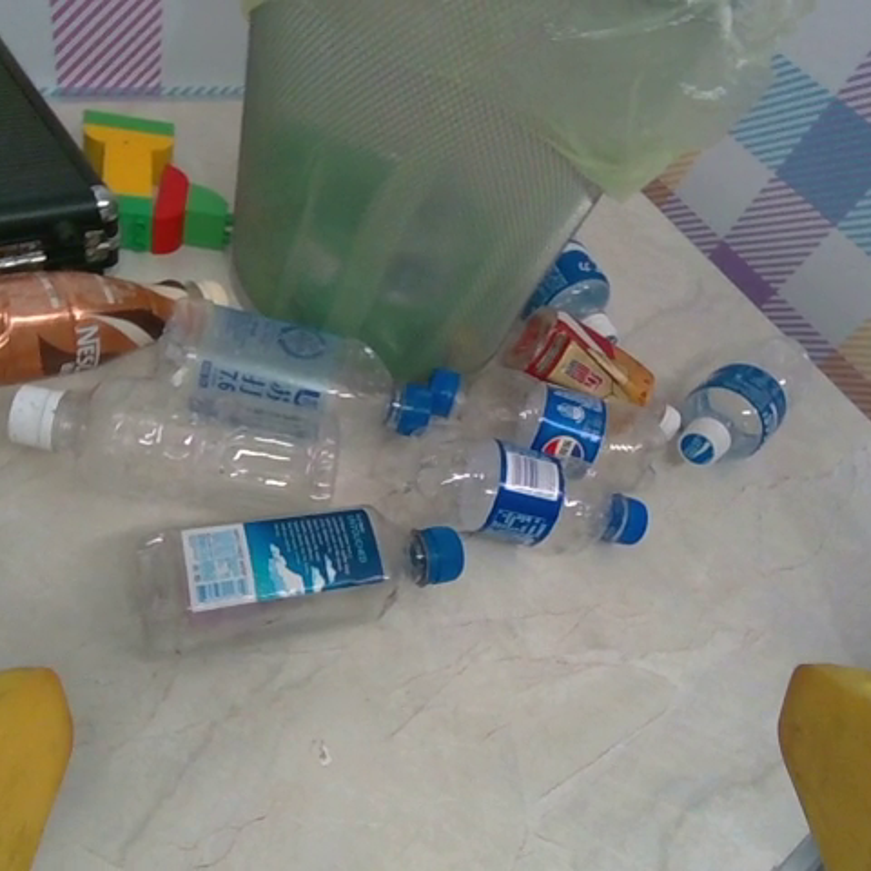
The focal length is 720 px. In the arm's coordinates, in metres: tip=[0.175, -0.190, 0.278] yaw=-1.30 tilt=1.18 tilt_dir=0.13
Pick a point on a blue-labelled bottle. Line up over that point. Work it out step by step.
Blue-labelled bottle: at (265, 572)
Spot straight below the gripper: below the image
Gap right in the image ≈ -0.005 m
Gap up in the image ≈ 0.131 m
Image right, in the arm's axes = (cos(yaw), sin(yaw)) = (cos(-1.30), sin(-1.30)) = (0.267, -0.964)
Image up, in the arm's axes = (-sin(yaw), cos(yaw)) = (0.964, 0.267)
Move = gap right * image right + gap up * image up = -0.005 * (0.267, -0.964) + 0.131 * (0.964, 0.267) = (0.125, 0.040) m
Target = tip + move = (0.175, -0.190) + (0.125, 0.040) = (0.300, -0.150) m
Length of the move = sqrt(0.125^2 + 0.040^2) = 0.131 m
Lined up to begin with (within 0.02 m)? 0.131 >= 0.02, so no
